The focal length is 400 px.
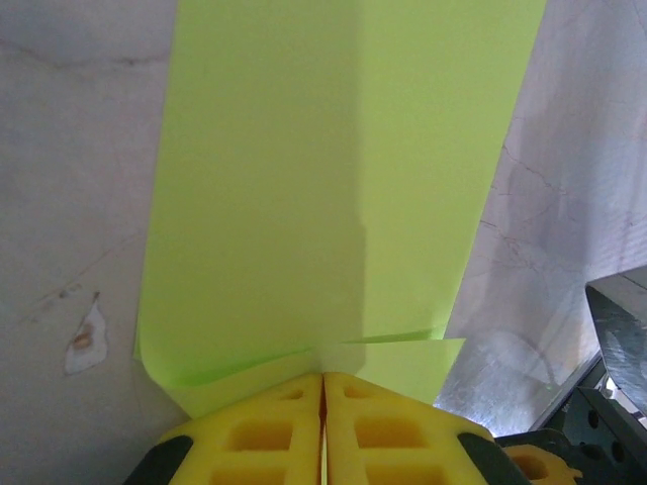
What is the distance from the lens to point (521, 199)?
0.142 m

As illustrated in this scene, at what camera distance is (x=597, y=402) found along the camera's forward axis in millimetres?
158

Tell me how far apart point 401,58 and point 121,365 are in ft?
0.251

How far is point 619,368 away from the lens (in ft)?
0.447

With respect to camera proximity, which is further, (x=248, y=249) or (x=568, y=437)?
(x=568, y=437)

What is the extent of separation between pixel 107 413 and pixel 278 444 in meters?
0.029

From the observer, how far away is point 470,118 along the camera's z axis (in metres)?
0.105

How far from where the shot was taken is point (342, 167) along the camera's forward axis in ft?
0.258

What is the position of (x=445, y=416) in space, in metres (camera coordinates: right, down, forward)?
(0.022, 0.030, 0.068)

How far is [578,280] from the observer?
23.3cm

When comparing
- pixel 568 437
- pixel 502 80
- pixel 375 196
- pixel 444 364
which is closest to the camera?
pixel 375 196

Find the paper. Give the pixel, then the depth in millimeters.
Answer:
[304, 182], 73 millimeters

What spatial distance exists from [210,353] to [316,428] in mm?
22

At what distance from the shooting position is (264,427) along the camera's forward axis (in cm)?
7.1

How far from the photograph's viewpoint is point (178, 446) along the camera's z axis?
61mm

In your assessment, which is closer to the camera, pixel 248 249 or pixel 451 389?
pixel 248 249

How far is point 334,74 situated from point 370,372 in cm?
7.4

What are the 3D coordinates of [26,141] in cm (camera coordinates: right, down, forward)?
(-3.3, -1.2, 4.5)
